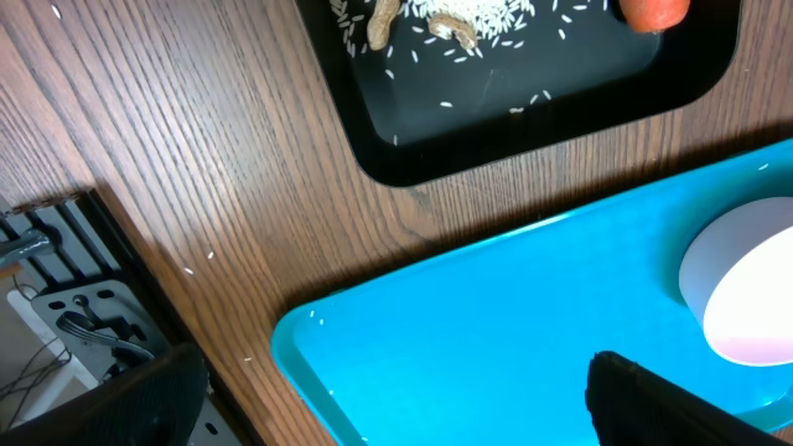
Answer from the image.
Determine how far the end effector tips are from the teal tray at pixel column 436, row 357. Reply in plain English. About 249 mm.
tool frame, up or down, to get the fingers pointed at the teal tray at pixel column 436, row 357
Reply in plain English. Move down.
